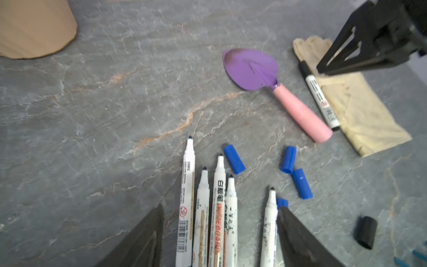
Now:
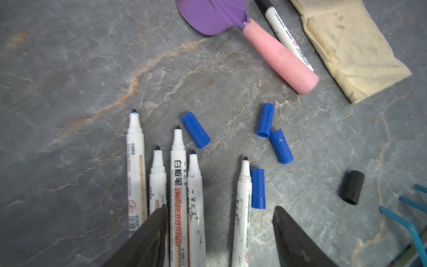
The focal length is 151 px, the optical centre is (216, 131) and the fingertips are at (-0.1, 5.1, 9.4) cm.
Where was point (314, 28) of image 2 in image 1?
[327, 93]
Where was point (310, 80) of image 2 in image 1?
[325, 132]
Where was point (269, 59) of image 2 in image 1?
[291, 112]
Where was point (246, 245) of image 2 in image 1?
[273, 265]
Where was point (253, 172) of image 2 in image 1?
[279, 202]
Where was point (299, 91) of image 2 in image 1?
[315, 139]
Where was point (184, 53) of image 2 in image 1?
[227, 100]
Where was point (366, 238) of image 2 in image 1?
out of view
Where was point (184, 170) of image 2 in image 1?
[224, 189]
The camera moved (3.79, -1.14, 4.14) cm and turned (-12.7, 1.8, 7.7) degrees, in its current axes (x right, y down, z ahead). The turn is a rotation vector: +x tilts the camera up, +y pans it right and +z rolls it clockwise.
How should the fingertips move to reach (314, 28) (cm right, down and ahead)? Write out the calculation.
Same point in image 1: (327, 93)
Lens distortion: small, but non-square pixels can throw off triangulation
Estimated depth ≈ 20.7 cm
Right of the camera ≈ 13.6 cm
Down from the camera ≈ -13.3 cm
Offset = (right, down, depth) - fingertips = (13.6, -13.3, 20.7) - (-0.1, 5.1, 9.4) = (13.7, -18.4, 11.3) cm
If I closed now, would that point be between the fingertips? no
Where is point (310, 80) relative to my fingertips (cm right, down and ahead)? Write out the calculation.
Same point in image 1: (325, 132)
Lens distortion: small
Without the rotation = (325, 132) rotated by (12.7, -1.8, -7.7) degrees = (318, 84)
Disparity in x = 318 - 310 = 8 px, too small to triangulate
Estimated depth ≈ 16.8 cm
Right of the camera ≈ 10.5 cm
Down from the camera ≈ -5.3 cm
Offset = (right, down, depth) - fingertips = (10.5, -5.3, 16.8) - (-0.1, 5.1, 9.4) = (10.6, -10.4, 7.4) cm
If I closed now, would that point be between the fingertips? no
